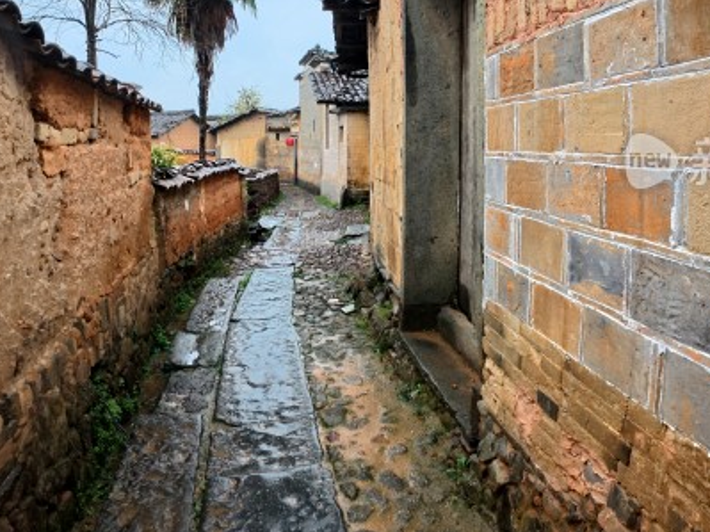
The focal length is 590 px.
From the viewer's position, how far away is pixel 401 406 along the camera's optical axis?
13.6 feet

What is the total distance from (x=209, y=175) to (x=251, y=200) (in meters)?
5.75

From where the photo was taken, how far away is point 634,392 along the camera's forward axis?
78.6 inches

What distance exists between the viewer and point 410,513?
315 centimetres

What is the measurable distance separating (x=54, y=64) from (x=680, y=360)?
9.66 feet

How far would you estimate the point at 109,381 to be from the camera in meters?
3.81

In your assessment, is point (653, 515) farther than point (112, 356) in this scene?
No

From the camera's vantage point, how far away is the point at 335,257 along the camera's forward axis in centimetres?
839

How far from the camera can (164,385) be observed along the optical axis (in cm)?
443

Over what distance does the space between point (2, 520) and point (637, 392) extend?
7.66ft

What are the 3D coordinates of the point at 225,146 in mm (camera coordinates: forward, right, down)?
(27140, -6224, -5770)

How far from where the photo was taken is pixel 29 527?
8.47ft

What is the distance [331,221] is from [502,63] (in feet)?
31.2

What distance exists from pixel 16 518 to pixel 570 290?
2.35m

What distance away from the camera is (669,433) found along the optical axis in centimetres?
186

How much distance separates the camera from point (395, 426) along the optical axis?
392 centimetres

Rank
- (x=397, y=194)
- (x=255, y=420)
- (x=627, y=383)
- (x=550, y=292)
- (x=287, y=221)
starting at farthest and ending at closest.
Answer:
(x=287, y=221) > (x=397, y=194) > (x=255, y=420) > (x=550, y=292) > (x=627, y=383)

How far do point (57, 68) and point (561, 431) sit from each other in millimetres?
2908

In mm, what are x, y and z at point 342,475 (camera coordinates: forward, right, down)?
(3424, -88, 1074)

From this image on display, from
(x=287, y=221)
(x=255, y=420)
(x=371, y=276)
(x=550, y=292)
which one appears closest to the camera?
(x=550, y=292)

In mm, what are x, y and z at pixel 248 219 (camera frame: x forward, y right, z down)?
(11552, -2137, -983)

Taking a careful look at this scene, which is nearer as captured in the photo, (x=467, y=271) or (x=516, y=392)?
(x=516, y=392)

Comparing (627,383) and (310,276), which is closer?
(627,383)
